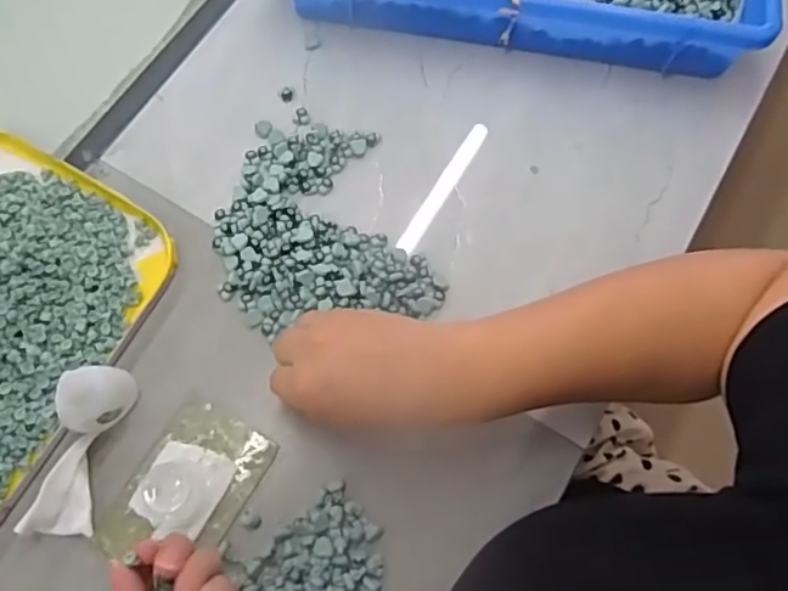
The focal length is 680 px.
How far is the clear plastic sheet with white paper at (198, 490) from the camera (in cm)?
42.2
